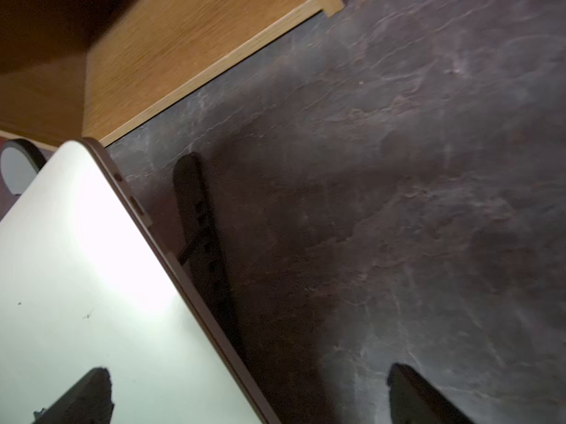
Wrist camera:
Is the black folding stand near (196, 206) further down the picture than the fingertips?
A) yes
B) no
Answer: B)
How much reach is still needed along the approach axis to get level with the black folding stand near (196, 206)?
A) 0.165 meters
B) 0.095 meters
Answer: A)
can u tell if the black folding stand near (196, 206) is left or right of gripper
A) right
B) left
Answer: B)
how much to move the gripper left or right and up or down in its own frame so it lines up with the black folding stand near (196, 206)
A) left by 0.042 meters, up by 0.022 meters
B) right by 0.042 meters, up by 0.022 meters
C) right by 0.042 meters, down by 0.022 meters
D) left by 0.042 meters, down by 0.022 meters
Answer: D)
